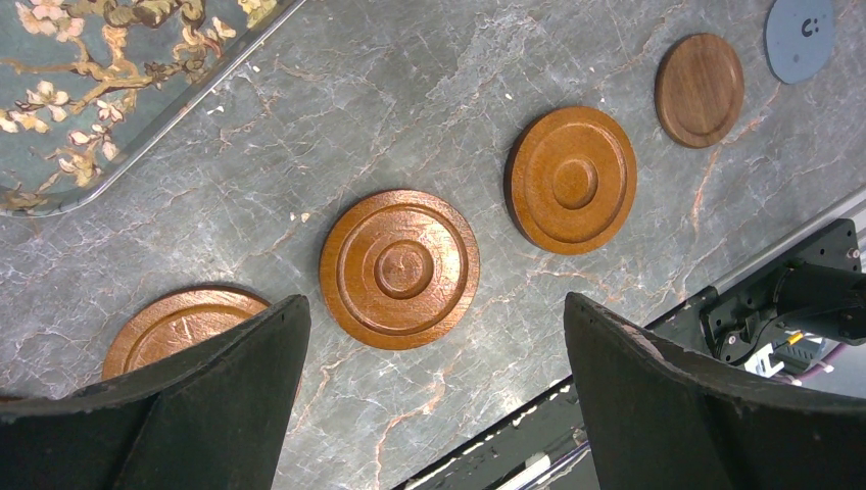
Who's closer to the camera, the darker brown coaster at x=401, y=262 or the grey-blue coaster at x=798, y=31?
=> darker brown coaster
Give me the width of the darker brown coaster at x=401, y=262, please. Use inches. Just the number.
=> 4.2
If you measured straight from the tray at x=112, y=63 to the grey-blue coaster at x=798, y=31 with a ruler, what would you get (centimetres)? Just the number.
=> 51.9
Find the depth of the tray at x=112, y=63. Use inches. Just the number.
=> 9.2
